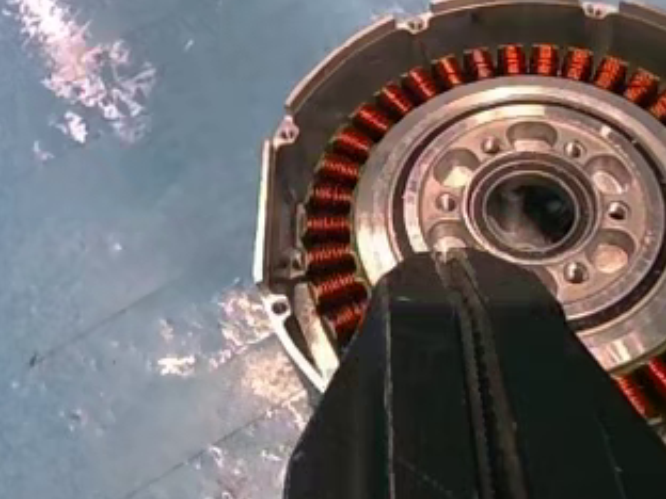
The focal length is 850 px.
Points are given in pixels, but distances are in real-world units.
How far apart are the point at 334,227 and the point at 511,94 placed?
43 millimetres

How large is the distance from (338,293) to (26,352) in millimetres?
73

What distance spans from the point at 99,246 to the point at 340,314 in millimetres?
69

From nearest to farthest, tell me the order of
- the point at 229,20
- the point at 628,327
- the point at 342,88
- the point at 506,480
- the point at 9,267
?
the point at 506,480 < the point at 628,327 < the point at 342,88 < the point at 9,267 < the point at 229,20

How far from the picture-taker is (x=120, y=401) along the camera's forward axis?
0.17 m

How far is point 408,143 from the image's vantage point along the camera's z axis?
0.16 meters

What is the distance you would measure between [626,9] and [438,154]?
0.05 meters

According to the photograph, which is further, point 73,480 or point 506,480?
point 73,480

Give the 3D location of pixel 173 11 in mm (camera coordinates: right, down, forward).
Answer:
(-42, -63, 219)

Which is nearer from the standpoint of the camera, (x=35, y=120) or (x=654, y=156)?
(x=654, y=156)

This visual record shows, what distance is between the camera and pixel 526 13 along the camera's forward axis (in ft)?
0.54

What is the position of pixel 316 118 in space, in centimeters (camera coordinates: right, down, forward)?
(-0.3, -2.5, 16.1)

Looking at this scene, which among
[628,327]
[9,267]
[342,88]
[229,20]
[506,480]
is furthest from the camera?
[229,20]

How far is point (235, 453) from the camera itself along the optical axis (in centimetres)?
16.3

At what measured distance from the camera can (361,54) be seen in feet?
0.54

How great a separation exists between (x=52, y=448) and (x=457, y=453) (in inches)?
4.82

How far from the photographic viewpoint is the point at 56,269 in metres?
0.19

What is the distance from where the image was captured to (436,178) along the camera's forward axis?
154 millimetres

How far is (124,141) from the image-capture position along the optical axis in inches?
7.92

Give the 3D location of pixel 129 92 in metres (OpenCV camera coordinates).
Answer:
(-0.051, -0.039, 0.208)

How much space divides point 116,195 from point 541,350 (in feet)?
0.45

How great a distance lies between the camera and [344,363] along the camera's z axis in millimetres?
79

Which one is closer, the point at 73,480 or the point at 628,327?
the point at 628,327
